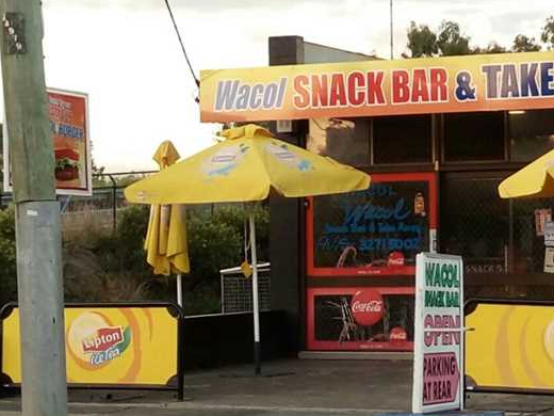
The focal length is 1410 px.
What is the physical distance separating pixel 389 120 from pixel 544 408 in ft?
19.4

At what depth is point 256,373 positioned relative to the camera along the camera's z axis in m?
16.6

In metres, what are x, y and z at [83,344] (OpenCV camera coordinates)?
(-1.98, 1.39, 14.56)

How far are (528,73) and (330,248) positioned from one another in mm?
3726

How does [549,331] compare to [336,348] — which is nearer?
[549,331]

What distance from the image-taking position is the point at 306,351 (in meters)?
18.6

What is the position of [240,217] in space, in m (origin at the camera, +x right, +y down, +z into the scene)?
(-0.87, 0.22, 33.73)

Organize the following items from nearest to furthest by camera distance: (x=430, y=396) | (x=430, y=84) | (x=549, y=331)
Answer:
(x=430, y=396)
(x=549, y=331)
(x=430, y=84)

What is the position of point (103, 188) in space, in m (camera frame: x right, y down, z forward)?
(-4.49, -0.51, 36.93)

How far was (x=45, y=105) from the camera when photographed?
12.1 metres

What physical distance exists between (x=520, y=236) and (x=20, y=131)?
7760 millimetres

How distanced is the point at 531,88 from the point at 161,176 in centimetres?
442

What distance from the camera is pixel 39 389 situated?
11969mm

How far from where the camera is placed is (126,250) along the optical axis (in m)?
32.4

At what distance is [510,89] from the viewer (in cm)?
1646

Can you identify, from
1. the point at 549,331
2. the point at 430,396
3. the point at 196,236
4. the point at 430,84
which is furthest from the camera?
the point at 196,236

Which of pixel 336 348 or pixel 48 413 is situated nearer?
pixel 48 413

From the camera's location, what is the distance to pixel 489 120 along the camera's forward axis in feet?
58.1

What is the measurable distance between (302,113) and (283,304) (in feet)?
9.25

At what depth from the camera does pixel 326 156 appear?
1850 centimetres

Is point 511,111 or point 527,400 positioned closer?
point 527,400

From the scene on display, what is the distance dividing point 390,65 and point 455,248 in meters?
2.62

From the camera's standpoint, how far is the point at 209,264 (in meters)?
32.2
